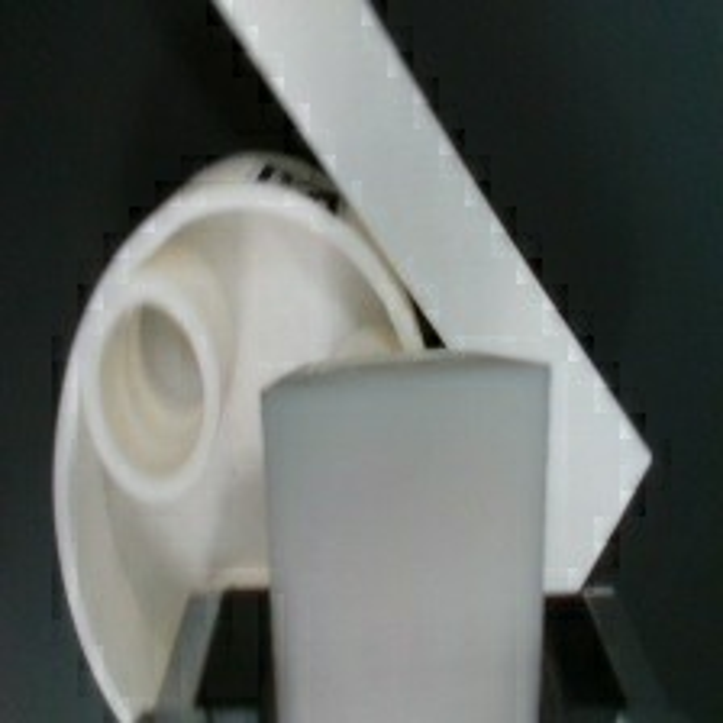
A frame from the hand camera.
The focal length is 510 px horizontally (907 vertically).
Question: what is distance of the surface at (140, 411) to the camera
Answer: Looks like 5.4 in.

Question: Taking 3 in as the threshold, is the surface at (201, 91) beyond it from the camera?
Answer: yep

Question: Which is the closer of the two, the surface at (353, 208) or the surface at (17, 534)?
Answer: The surface at (353, 208), I think.

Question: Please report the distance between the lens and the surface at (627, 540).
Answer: The camera is 6.6 in from the surface at (627, 540).

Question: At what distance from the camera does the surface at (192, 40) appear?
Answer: Roughly 5.3 in from the viewpoint.

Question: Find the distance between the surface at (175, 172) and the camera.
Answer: 5.5 in.

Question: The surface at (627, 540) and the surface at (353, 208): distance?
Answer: Roughly 4.5 in.

